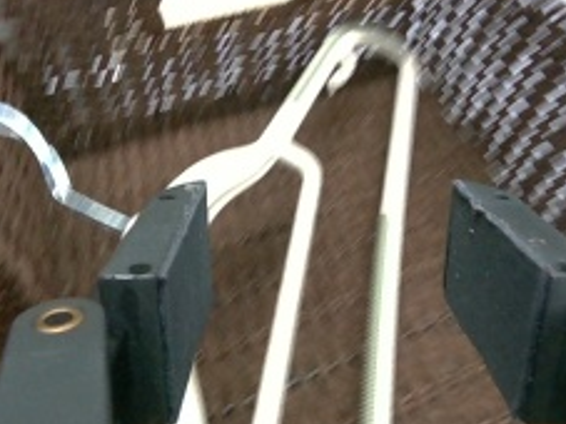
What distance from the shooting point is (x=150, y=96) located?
13.28 inches

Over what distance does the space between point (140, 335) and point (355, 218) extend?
24.6cm

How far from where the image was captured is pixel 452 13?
0.32m

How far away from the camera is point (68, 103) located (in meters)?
0.32

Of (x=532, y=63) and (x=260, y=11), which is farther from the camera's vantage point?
(x=260, y=11)

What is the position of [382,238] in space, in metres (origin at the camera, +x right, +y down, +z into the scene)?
(0.056, 0.014, 0.304)

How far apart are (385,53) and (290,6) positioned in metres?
0.08

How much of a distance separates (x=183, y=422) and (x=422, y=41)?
0.27 metres

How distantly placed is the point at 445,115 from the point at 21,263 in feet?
0.88

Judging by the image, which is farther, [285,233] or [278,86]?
[278,86]

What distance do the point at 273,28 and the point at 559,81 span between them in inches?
6.47

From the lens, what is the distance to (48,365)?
0.06 m

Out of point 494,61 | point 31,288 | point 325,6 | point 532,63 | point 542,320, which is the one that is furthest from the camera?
point 325,6

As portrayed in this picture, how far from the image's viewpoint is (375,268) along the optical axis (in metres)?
0.30

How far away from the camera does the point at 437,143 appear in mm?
344

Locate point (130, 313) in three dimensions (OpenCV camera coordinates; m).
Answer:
(-0.020, 0.014, 0.074)

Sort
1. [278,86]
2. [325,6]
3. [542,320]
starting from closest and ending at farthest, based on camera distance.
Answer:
1. [542,320]
2. [325,6]
3. [278,86]

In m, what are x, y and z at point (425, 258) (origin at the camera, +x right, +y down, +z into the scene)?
(0.079, 0.025, 0.301)

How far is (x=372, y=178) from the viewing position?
1.078 feet

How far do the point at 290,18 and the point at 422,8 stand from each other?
8.7 centimetres

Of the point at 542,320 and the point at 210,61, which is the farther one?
the point at 210,61

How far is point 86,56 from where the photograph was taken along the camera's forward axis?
0.30m

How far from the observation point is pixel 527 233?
0.08 metres
